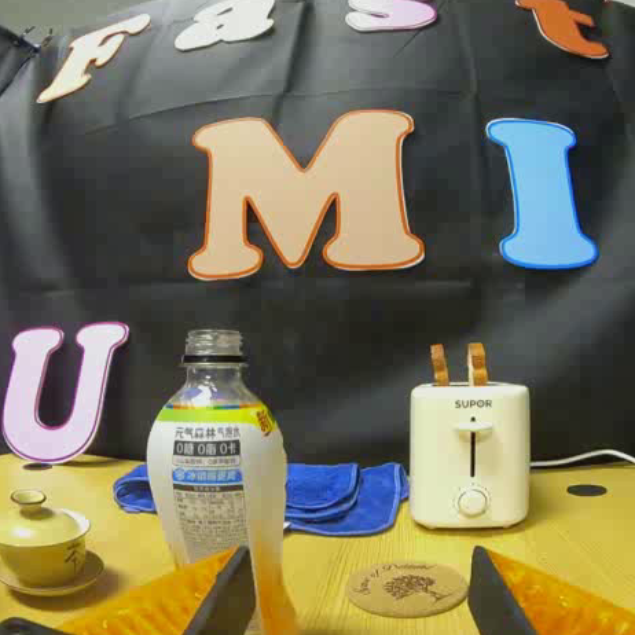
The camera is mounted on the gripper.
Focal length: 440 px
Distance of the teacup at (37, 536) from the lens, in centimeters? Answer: approx. 21.8 cm
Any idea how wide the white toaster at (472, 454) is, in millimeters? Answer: approx. 126 mm
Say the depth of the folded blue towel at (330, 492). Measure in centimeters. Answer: approx. 53.1 cm
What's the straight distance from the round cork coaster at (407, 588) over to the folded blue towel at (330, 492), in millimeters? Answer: approx. 235 mm
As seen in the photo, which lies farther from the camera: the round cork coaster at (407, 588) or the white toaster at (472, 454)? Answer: the white toaster
